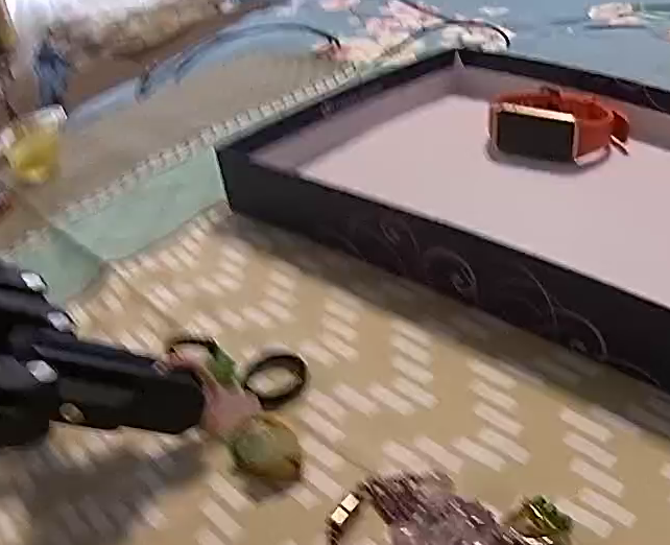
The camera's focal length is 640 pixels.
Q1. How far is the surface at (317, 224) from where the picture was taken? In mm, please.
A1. ~270 millimeters

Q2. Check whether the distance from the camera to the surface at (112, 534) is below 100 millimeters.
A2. no

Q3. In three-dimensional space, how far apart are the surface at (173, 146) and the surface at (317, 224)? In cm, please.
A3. ~18.7 centimeters

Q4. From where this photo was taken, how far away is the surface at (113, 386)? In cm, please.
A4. ~17.1 centimeters

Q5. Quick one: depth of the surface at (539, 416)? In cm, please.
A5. ~17.8 centimeters

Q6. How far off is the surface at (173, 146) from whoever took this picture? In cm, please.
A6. ~41.4 centimeters

